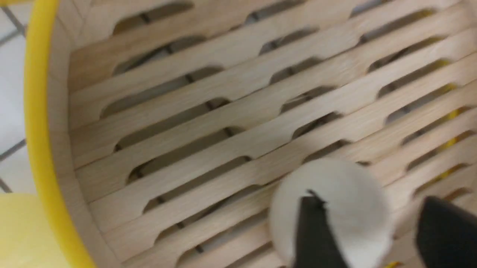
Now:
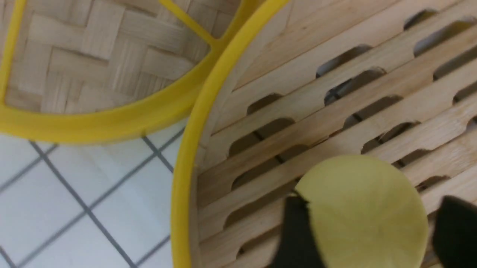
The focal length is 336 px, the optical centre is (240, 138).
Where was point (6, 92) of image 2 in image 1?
out of view
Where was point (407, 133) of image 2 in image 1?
[304, 38]
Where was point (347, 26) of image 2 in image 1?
out of view
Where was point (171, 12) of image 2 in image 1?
out of view
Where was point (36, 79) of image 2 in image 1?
out of view
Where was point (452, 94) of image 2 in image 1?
[351, 6]
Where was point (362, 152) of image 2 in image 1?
[259, 51]
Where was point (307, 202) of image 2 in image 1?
on the gripper
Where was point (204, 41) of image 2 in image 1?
out of view
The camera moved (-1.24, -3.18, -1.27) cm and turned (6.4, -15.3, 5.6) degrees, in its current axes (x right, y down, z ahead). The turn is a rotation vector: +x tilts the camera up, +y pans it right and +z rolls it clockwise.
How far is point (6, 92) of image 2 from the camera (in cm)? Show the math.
Same point in image 1: out of view, so can't triangulate
Depth ≈ 16.9 cm
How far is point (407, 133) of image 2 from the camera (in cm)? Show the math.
Same point in image 1: (304, 38)
Lens distortion: small
Without the rotation = (304, 38) rotated by (-6.4, 15.3, -5.6) degrees = (392, 60)
Shift in y = 60 - 133 = -73 px
Pixels from centre = 60 - 138 = -78 px
Depth = (focal length · move down - pixels from centre · move ahead) / shift = (336 · (-3.18) - (-78) · (-1.27)) / (-73) = (-1068.48 - 99.06) / (-73) = -1167.54 / (-73) = 16.0 cm
